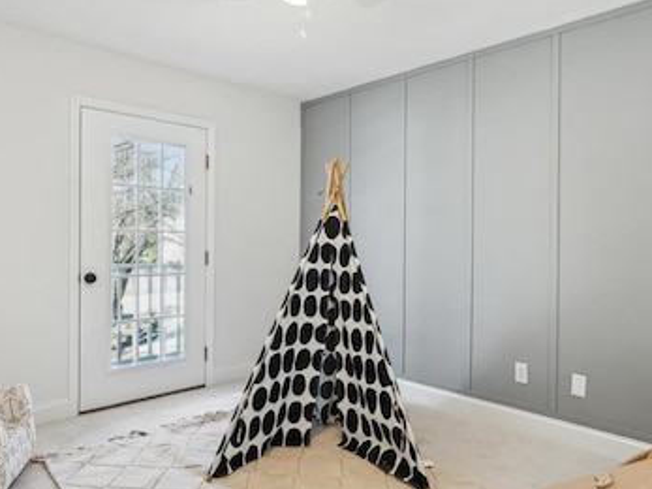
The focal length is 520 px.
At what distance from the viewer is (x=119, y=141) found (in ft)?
11.9

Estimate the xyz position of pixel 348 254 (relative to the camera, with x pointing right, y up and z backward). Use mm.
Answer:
(129, -54, -2816)

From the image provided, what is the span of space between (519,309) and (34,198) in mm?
3057

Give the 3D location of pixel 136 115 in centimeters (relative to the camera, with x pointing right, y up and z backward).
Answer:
(-131, 90, -370)

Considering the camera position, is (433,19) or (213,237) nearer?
(433,19)

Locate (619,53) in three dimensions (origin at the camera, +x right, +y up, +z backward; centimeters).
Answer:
(159, 103, -273)

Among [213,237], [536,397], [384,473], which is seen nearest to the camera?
[384,473]

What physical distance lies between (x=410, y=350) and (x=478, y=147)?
1532 mm

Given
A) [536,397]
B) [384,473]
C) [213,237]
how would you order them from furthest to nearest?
[213,237] > [536,397] > [384,473]

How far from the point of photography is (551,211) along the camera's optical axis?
2.99 metres

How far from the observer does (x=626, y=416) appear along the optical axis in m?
2.70

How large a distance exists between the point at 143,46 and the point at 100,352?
2043 millimetres

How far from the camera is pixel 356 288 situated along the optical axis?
2.79 m

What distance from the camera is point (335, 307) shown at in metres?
2.89

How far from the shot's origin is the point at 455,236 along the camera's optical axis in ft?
11.5

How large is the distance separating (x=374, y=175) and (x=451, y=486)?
233cm

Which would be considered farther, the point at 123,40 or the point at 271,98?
the point at 271,98

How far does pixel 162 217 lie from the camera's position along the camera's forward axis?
3.84 m

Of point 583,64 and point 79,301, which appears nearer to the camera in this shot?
point 583,64

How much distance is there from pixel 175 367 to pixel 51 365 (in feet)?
2.77

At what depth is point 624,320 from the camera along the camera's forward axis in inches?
107

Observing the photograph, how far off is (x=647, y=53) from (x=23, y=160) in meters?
3.59

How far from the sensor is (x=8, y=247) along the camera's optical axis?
320 centimetres
